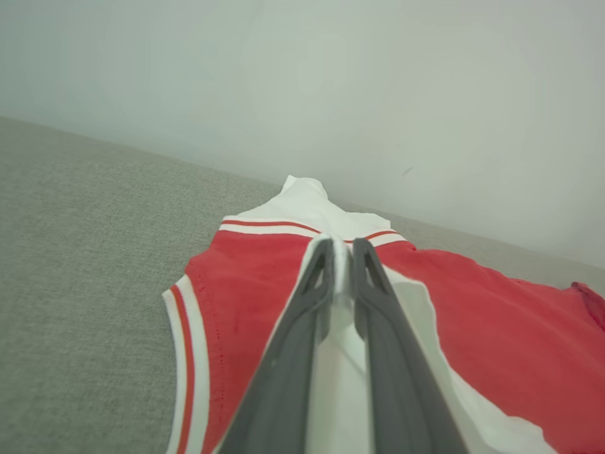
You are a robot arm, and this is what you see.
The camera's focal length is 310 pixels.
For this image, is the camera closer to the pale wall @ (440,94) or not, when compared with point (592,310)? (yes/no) No
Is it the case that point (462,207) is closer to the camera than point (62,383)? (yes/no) No
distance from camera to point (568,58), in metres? 0.39
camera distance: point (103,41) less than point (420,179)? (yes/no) Yes
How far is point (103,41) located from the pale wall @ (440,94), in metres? 0.43
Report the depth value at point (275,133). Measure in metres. 0.45
